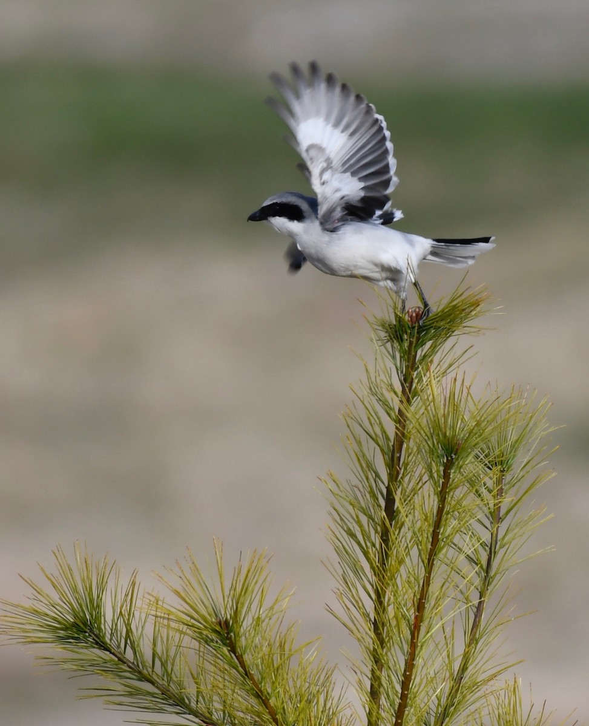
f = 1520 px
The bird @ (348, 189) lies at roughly 115.0 centimetres from the camera.
